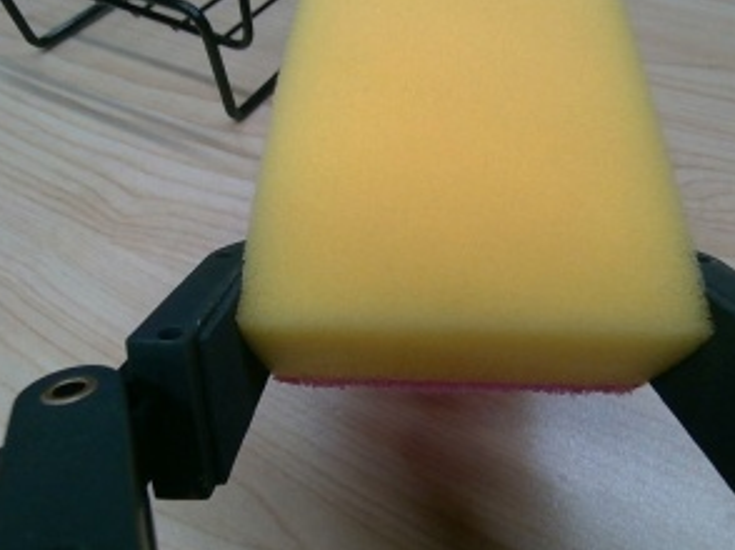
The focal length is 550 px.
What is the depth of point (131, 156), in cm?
19.4
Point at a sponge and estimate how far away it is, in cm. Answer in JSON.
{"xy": [471, 256], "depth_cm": 7.7}
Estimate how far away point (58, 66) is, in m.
0.228
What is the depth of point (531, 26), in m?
0.098
